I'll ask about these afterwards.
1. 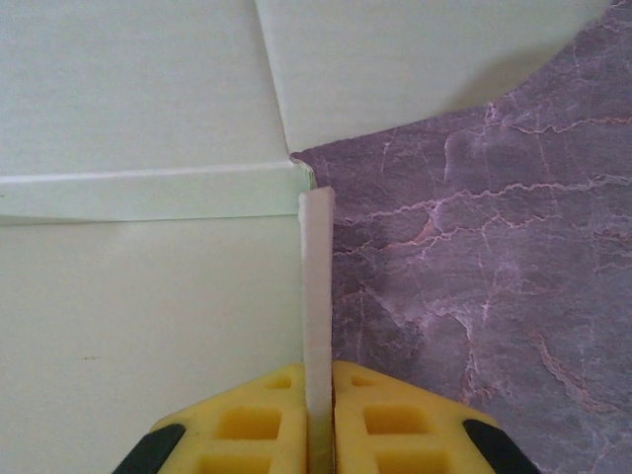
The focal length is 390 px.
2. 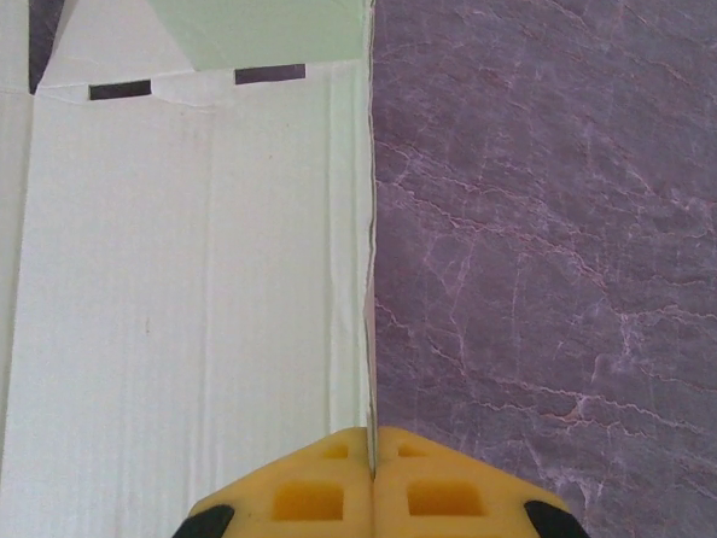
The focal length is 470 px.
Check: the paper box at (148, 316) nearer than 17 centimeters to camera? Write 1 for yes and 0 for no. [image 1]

1

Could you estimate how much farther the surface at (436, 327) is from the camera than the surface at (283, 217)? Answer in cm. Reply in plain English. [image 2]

About 2.6 centimeters further away.

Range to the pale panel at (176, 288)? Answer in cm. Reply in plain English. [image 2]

The depth is 14.0 centimeters.

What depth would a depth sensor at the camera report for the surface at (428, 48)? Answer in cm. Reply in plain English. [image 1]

Estimated at 11.5 centimeters.

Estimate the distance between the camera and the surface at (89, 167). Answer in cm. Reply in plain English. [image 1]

I'd estimate 11.9 centimeters.

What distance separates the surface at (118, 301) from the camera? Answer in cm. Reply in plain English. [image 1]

It's about 11.7 centimeters away.

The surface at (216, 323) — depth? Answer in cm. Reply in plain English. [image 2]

About 13.8 centimeters from the camera.

